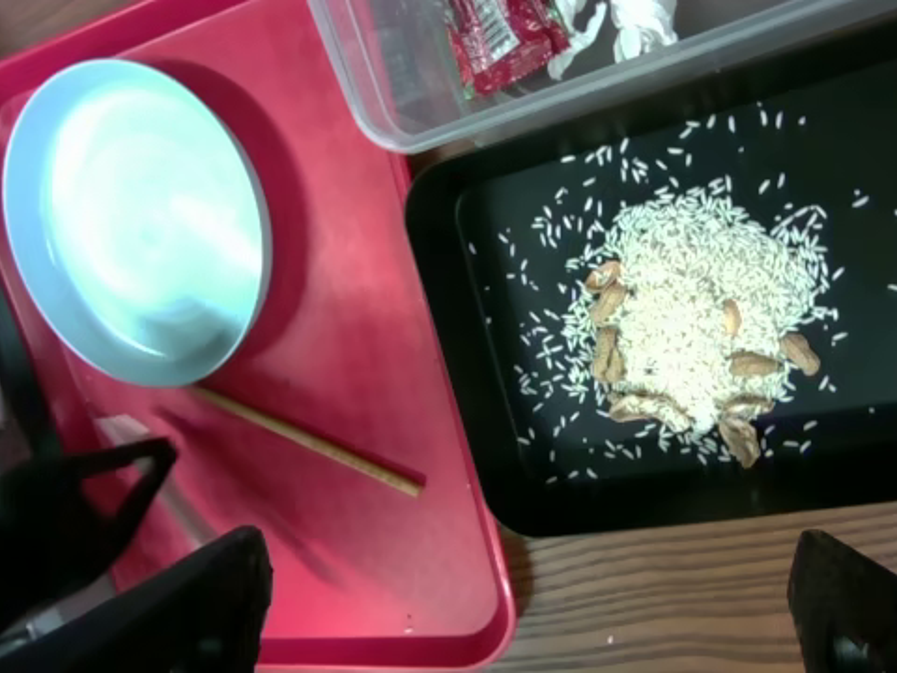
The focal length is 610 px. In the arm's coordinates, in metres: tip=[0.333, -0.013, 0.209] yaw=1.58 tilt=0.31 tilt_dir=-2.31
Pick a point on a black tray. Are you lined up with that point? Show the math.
Black tray: at (881, 85)
Where the gripper would land: (631, 316)
Gap right in the picture ≈ 0.099 m
Gap up in the picture ≈ 0.104 m
Picture right, in the arm's axes = (cos(yaw), sin(yaw)) = (cos(1.58), sin(1.58)) = (-0.009, 1.000)
Picture up, in the arm's axes = (-sin(yaw), cos(yaw)) = (-1.000, -0.009)
Move = gap right × picture right + gap up × picture up = 0.099 × (-0.009, 1.000) + 0.104 × (-1.000, -0.009) = (-0.105, 0.098) m
New position = tip + move = (0.333, -0.013) + (-0.105, 0.098) = (0.228, 0.085) m
Distance to move = √((-0.105)² + 0.098²) = 0.144 m
Lined up (within 0.02 m)? 0.144 ≥ 0.02, so no
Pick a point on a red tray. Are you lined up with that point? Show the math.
Red tray: at (391, 586)
Where the gripper would land: (631, 316)
Gap right in the picture ≈ -0.142 m
Gap up in the picture ≈ -0.181 m
Picture right, in the arm's axes = (cos(yaw), sin(yaw)) = (cos(1.58), sin(1.58)) = (-0.009, 1.000)
Picture up, in the arm's axes = (-sin(yaw), cos(yaw)) = (-1.000, -0.009)
Move = gap right × picture right + gap up × picture up = -0.142 × (-0.009, 1.000) + (-0.181) × (-1.000, -0.009) = (0.182, -0.140) m
New position = tip + move = (0.333, -0.013) + (0.182, -0.140) = (0.515, -0.153) m
Distance to move = √(0.182² + (-0.140)²) = 0.230 m
Lined up (within 0.02 m)? 0.230 ≥ 0.02, so no
